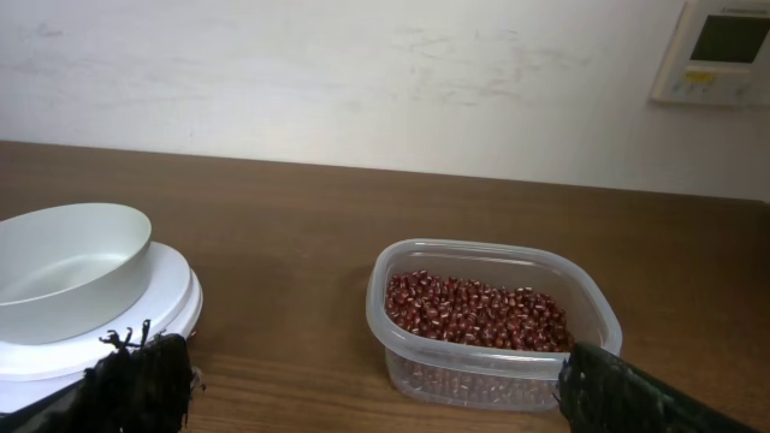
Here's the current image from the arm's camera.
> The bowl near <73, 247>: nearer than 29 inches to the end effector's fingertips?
yes
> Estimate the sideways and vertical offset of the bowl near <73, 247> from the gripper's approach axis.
left 10.0 inches, down 3.3 inches
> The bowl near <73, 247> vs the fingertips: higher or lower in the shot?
higher
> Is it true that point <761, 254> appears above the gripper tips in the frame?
yes
